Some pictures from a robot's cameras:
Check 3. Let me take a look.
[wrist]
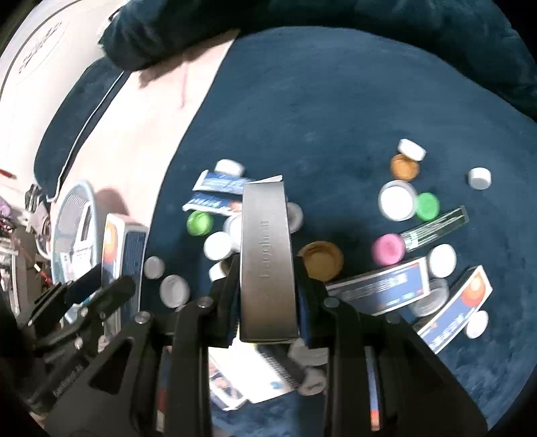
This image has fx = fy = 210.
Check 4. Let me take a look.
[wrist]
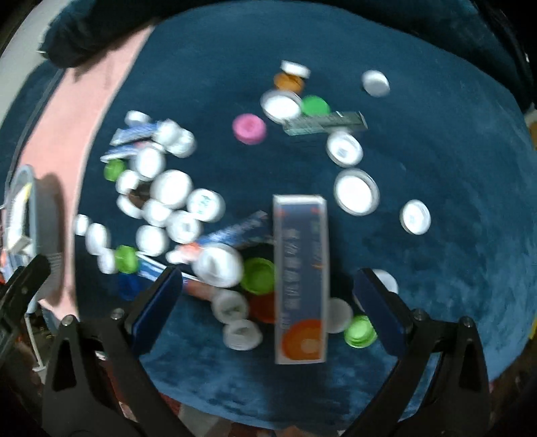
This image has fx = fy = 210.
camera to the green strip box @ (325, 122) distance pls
Roughly 17.8 cm.
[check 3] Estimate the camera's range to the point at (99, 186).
Roughly 32.8 cm.
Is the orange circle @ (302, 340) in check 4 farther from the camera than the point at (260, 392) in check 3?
No.
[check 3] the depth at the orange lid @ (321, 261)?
Roughly 17.3 cm.
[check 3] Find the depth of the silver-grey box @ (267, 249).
Roughly 10.3 cm.
